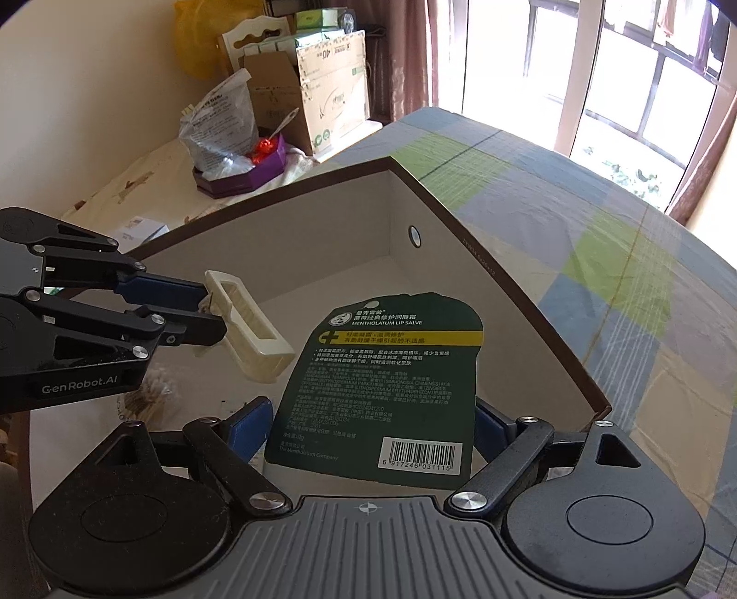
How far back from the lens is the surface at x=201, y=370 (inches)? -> 11.4 inches
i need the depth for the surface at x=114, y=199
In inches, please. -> 41.2 inches
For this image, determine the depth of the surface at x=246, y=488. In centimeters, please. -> 6.1 centimeters
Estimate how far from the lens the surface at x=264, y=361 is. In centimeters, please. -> 19.0 centimeters
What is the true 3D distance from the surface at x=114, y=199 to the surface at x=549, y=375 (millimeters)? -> 1509 millimeters
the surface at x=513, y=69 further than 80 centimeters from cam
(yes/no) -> Yes
